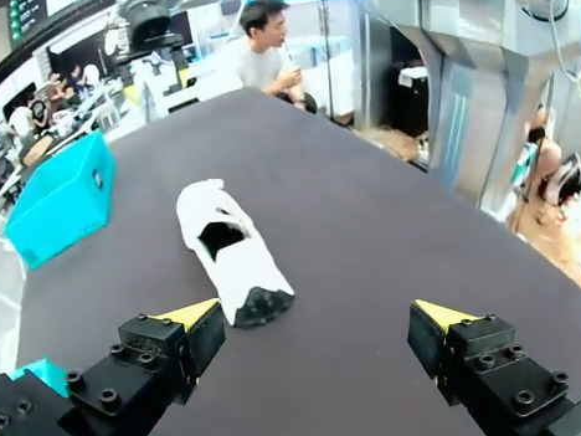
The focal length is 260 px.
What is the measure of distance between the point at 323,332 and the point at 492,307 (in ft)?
0.764

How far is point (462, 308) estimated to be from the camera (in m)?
0.276

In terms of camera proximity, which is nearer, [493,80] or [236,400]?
[236,400]

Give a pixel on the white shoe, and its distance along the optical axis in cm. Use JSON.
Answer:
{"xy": [230, 254], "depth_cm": 26.5}

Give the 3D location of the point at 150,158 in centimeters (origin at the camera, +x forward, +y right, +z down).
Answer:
(71.7, -43.6, -17.6)

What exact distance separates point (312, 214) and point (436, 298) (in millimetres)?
243

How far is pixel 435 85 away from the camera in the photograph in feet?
2.208

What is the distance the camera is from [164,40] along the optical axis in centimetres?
35.2

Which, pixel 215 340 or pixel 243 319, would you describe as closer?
pixel 215 340

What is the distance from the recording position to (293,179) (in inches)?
20.74

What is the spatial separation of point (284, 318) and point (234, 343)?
0.239ft

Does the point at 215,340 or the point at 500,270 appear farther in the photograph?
the point at 500,270

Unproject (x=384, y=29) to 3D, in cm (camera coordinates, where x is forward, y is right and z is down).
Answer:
(149.5, 66.4, -140.7)

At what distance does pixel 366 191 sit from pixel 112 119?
8.652 feet

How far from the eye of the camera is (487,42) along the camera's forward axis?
1.143 feet

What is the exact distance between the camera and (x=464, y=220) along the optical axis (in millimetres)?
383

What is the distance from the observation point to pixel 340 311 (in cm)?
31.3

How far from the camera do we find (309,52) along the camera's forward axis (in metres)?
2.705
